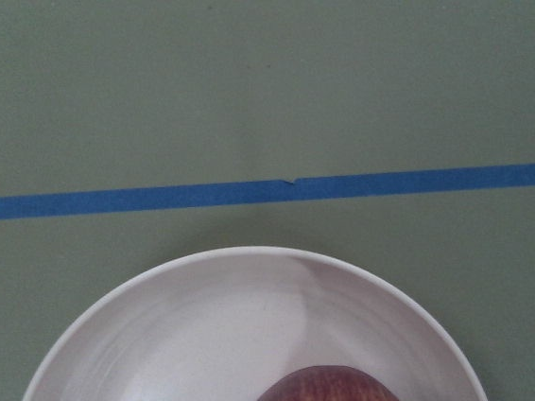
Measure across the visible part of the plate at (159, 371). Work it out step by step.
True size ≈ 16.0 cm
Edge pixels: (50, 350), (459, 350)
Apparent size = 459 − 50 = 409 px
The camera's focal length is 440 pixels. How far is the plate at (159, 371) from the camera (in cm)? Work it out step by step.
Distance = focal length × true size / apparent size = 440 × 16.0 / 409 = 17.2 cm
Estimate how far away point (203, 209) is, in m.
0.20
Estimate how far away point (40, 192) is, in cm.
19.4
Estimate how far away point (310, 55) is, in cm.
19.3
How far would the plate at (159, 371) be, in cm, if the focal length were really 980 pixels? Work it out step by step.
Distance = focal length × true size / apparent size = 980 × 16.0 / 409 = 38.3 cm
